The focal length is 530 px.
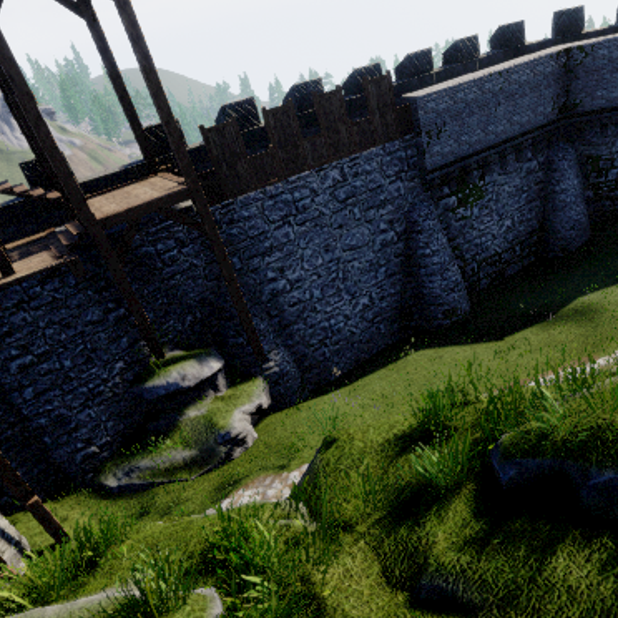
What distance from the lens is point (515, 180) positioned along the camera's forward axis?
24.3m

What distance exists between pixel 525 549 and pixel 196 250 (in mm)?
15389

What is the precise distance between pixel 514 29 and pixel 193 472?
24963 mm

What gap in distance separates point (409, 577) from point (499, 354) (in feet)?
46.7

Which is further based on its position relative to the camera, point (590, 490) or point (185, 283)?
point (185, 283)

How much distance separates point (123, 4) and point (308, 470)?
42.0 feet

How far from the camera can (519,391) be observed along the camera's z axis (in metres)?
6.45

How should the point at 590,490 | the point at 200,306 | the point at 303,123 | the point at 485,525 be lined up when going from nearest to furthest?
the point at 590,490
the point at 485,525
the point at 200,306
the point at 303,123

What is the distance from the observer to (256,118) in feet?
72.9

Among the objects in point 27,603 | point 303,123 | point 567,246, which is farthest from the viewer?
point 567,246

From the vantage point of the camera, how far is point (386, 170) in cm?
2100

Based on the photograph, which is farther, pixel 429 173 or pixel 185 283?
pixel 429 173

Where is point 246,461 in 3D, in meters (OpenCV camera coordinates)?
(-1.82, 4.64, 15.98)

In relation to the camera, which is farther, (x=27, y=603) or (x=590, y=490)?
(x=27, y=603)

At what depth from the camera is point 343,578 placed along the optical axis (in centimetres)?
533

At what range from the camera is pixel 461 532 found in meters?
5.18

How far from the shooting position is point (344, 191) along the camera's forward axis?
2040 centimetres

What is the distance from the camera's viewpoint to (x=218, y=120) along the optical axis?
73.4ft

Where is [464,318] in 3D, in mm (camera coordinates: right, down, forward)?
(6825, 429, 22646)

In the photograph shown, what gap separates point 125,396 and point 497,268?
1751cm

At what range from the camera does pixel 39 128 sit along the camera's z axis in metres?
14.8

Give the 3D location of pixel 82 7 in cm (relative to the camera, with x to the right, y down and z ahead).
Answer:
(-623, -837, 1807)

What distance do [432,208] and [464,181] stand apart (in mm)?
2212
